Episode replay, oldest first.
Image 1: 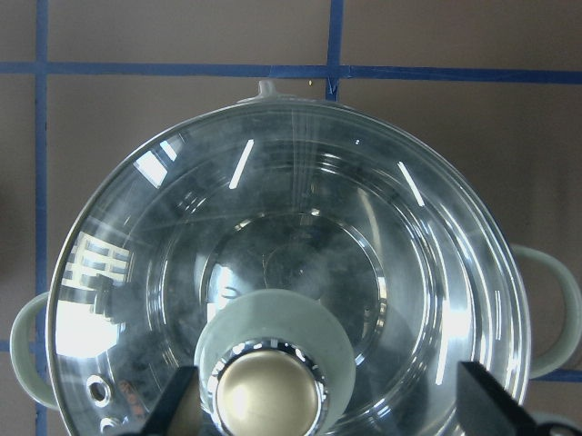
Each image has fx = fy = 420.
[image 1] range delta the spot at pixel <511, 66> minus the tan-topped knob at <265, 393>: 17 centimeters
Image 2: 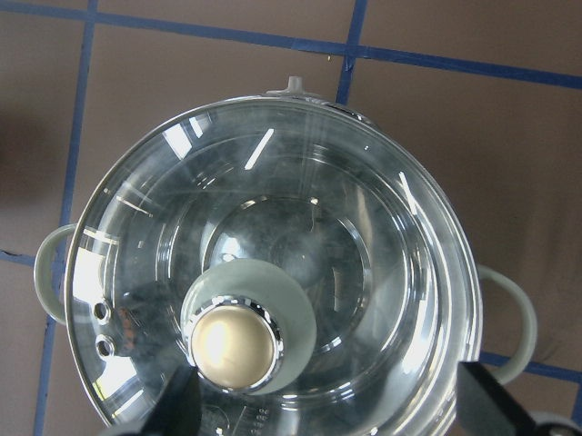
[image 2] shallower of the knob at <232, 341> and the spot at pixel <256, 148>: The knob at <232, 341>
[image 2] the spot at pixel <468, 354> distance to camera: 23 centimeters
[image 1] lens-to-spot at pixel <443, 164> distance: 21 centimeters
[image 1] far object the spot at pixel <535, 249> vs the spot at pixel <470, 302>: The spot at pixel <535, 249>
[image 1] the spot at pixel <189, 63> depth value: 34 centimeters
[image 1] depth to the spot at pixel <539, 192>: 33 centimeters
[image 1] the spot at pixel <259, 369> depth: 15 centimeters
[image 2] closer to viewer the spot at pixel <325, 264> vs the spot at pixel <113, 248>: The spot at pixel <113, 248>
